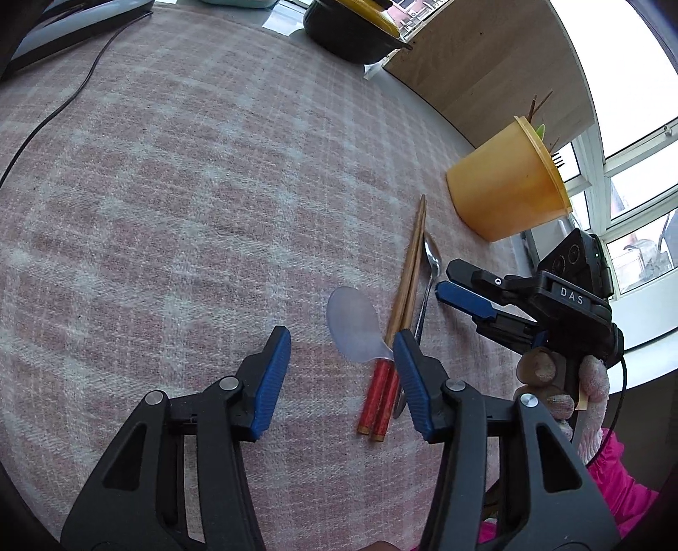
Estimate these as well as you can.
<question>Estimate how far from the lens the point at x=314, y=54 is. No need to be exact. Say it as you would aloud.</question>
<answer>twenty-five centimetres</answer>
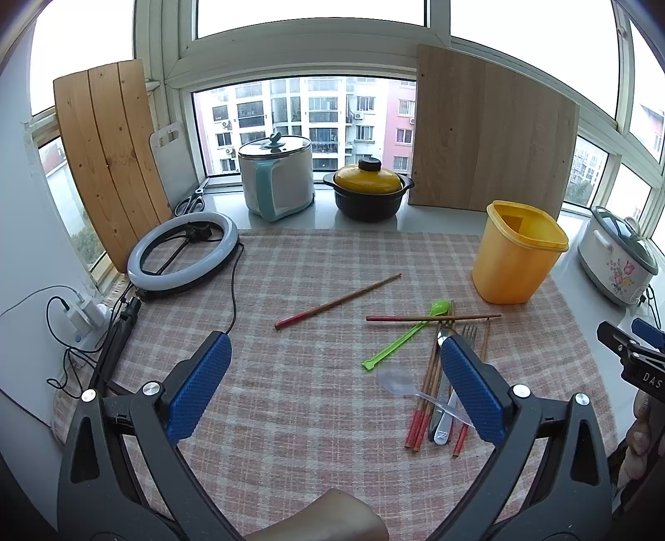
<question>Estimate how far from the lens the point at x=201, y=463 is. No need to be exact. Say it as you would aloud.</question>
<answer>nineteen centimetres</answer>
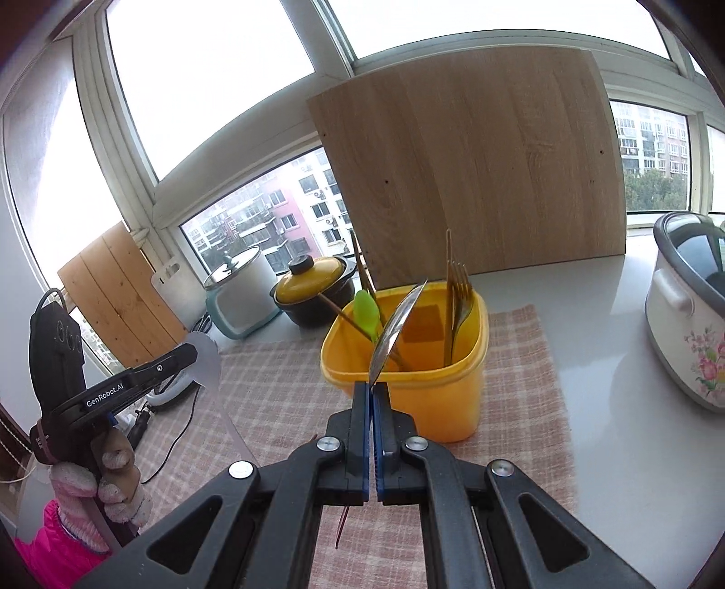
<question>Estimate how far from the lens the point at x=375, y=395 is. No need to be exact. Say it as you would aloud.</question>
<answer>eleven centimetres</answer>
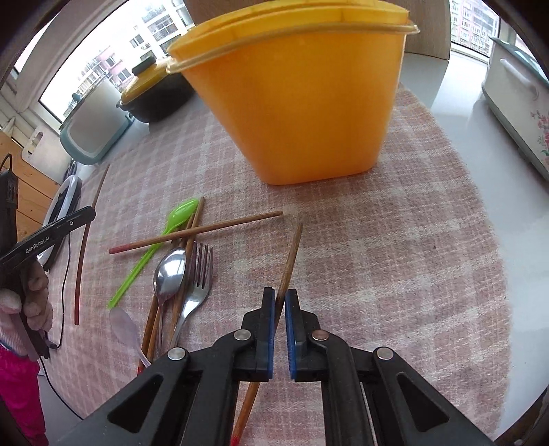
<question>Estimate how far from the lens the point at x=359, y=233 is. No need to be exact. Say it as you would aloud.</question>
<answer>sixteen centimetres</answer>
